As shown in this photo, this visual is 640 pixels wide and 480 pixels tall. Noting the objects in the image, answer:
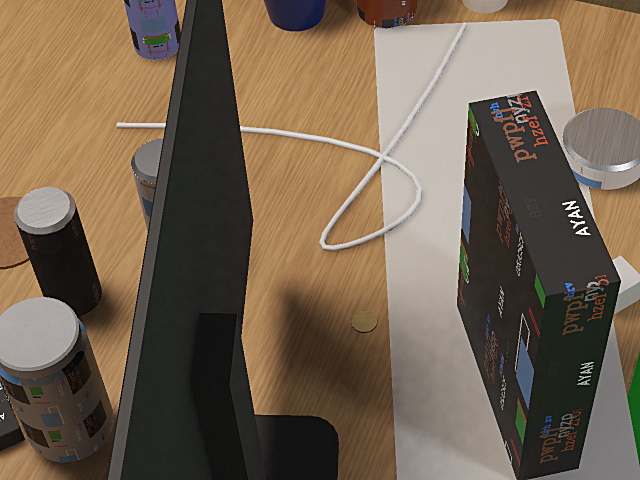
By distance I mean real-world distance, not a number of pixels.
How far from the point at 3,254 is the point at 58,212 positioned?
167mm

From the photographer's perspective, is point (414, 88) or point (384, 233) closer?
point (384, 233)

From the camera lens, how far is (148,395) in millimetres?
690

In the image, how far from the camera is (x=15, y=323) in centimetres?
101.3

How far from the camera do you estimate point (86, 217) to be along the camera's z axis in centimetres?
127.0

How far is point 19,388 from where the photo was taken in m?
1.005

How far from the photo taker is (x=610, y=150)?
1.243m

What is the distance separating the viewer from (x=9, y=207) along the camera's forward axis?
1.277m

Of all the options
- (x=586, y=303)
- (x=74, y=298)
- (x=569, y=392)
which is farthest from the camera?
(x=74, y=298)

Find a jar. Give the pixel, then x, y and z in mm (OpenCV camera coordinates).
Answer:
[54,380], at (-207, 109, 1001)

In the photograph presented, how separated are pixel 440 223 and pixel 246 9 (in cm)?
37.5

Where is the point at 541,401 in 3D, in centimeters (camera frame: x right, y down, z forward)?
(16.7, 12.2, 97.0)

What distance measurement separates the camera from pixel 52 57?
1.414 metres

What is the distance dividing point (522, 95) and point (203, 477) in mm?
371

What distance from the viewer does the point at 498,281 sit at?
3.253 ft

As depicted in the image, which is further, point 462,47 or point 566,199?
point 462,47

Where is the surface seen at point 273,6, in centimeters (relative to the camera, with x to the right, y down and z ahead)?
(-5.0, -25.3, 139.3)

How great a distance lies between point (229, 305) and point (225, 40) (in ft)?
0.669

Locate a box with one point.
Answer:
(532, 284)
